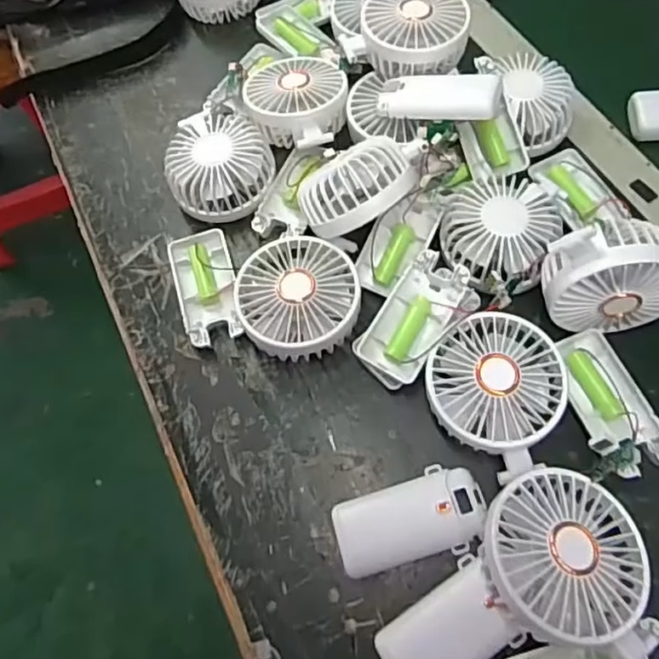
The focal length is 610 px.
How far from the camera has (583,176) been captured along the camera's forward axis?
0.472 metres

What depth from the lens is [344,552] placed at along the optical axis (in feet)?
1.288

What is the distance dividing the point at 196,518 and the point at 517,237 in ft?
0.948

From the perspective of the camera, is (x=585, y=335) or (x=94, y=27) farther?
(x=94, y=27)

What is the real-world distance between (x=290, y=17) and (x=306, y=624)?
0.502m

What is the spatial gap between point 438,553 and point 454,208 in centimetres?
23.4

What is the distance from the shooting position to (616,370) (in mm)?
410

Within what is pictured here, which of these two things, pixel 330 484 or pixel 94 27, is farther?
pixel 94 27

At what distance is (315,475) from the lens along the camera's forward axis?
1.381ft

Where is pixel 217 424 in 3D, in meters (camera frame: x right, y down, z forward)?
(-0.078, 0.064, 0.439)

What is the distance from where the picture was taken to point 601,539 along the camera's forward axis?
0.370m

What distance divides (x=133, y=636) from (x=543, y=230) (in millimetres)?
1019

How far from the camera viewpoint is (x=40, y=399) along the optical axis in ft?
4.140

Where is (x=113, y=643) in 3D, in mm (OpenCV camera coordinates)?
(-361, 519, 1104)

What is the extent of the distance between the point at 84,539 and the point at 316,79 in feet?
3.206

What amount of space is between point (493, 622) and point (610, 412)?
0.150 metres

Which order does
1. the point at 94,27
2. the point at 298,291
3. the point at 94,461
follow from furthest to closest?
the point at 94,461 > the point at 94,27 > the point at 298,291

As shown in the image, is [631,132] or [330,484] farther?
[631,132]

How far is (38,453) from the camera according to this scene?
1.231 m

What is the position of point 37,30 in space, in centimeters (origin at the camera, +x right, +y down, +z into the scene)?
(-30.8, -31.7, 61.5)

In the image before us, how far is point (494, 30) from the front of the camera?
561 millimetres

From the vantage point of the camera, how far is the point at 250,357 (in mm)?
456

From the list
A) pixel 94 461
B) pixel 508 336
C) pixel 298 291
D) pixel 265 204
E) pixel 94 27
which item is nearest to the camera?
pixel 508 336
